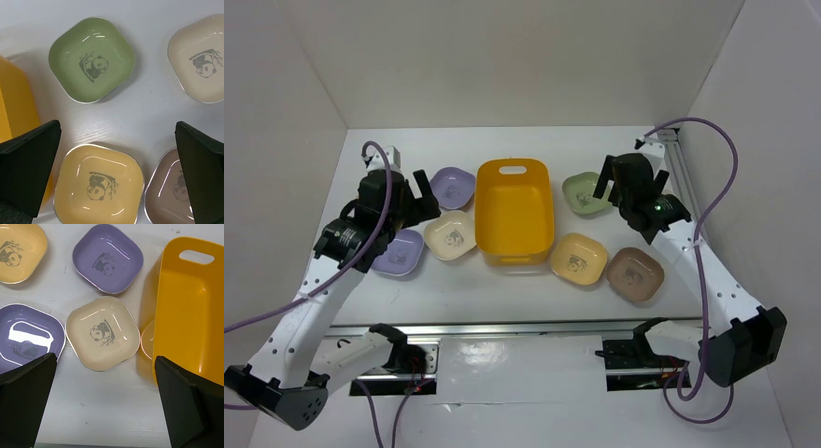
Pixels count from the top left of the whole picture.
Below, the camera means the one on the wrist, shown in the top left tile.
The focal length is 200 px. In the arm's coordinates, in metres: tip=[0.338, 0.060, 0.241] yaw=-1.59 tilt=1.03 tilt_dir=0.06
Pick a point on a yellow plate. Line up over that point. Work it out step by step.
Yellow plate: pixel (97, 183)
Going straight down, the gripper lands at: (137, 129)
Error right in the image: about -0.071 m
Error up in the image: about -0.097 m
Image right, in the arm's axes = (cos(yaw), sin(yaw)) = (cos(-1.59), sin(-1.59)) = (-0.019, -1.000)
Image up, in the arm's axes = (-sin(yaw), cos(yaw)) = (1.000, -0.019)
Move = error right * image right + error up * image up = -0.071 * (-0.019, -1.000) + (-0.097) * (1.000, -0.019) = (-0.096, 0.073) m
New position = tip + move = (0.338, 0.060) + (-0.096, 0.073) = (0.242, 0.133) m
Distance to move = sqrt((-0.096)^2 + 0.073^2) = 0.121 m
Lined up already (within 0.02 m)? 0.121 >= 0.02, so no
